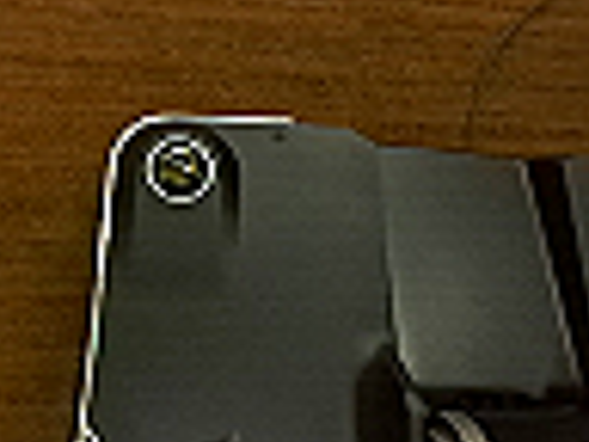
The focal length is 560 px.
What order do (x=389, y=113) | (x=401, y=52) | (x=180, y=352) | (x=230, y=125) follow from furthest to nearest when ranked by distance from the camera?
(x=401, y=52) > (x=389, y=113) > (x=230, y=125) > (x=180, y=352)

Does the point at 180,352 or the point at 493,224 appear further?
the point at 493,224

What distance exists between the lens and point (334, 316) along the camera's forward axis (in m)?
0.44

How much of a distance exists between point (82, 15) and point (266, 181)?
30.4 cm

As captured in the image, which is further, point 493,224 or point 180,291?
point 493,224

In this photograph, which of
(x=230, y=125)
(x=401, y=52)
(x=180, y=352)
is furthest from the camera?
(x=401, y=52)

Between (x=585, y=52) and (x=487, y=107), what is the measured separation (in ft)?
0.64

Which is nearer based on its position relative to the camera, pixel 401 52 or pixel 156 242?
pixel 156 242

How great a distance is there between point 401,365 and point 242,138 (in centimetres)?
23.1

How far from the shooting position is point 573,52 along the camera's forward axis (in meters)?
0.72

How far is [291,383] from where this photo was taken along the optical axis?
41.7 centimetres

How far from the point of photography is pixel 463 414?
0.38m

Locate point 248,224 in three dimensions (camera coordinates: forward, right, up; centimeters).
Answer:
(45.3, -3.7, -0.3)

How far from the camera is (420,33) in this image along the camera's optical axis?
0.77m

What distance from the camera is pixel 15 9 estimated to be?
2.124 feet

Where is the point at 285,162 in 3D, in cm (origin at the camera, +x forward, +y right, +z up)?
(47.9, -0.8, 5.0)

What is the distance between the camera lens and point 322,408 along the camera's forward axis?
41.4 centimetres

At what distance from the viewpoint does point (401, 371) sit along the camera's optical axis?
1.442ft

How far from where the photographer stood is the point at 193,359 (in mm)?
415

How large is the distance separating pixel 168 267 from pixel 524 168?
0.37m

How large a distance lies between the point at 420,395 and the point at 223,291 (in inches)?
7.18

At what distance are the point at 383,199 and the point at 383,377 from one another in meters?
0.16

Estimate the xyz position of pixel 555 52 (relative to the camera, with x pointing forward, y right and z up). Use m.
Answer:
(0.714, 0.339, 0.220)
